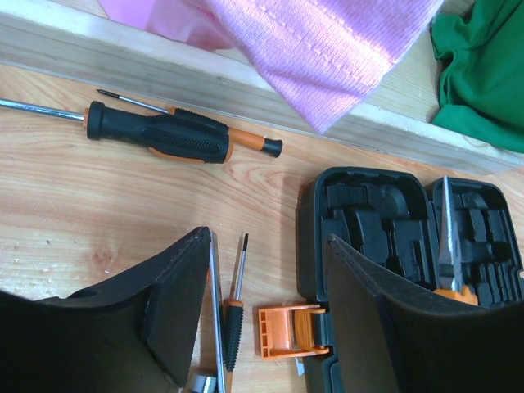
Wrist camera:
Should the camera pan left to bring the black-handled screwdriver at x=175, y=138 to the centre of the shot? yes
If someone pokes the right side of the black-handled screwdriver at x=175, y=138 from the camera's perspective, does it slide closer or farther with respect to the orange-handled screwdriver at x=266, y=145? farther
